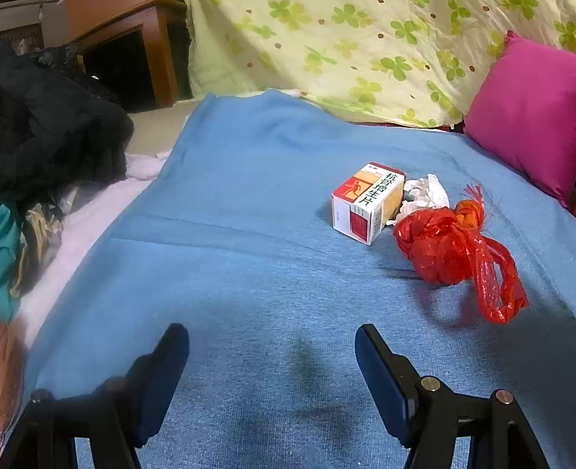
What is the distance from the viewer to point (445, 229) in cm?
18.8

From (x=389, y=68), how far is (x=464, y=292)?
780mm

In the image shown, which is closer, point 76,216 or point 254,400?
point 254,400

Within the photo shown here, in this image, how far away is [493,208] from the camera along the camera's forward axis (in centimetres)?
29.5

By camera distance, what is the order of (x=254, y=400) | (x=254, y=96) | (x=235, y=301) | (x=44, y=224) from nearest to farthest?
(x=254, y=400) → (x=235, y=301) → (x=44, y=224) → (x=254, y=96)

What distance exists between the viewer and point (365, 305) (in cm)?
20.8

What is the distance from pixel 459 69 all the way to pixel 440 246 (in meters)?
0.829

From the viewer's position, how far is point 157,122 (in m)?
0.593

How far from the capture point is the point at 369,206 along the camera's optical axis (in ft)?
0.809

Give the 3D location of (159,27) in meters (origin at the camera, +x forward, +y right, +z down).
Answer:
(0.602, -0.369, -0.639)

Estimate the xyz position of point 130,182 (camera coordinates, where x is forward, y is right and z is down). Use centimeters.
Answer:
(46.6, -29.9, -10.5)

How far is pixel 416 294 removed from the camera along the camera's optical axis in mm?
211

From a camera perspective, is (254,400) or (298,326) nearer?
(254,400)

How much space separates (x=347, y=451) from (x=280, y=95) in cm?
60.4

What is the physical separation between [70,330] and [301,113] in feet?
1.780

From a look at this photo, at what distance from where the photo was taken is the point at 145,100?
0.751 m

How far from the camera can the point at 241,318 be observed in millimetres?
200

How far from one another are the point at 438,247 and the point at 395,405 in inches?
5.78

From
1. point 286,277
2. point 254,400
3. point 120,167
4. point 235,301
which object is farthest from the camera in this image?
point 120,167

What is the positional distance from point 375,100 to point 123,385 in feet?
2.702

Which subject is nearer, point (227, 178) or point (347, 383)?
point (347, 383)

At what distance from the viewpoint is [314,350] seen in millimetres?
176

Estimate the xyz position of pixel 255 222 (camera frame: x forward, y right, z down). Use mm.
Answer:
(303, -36, -13)
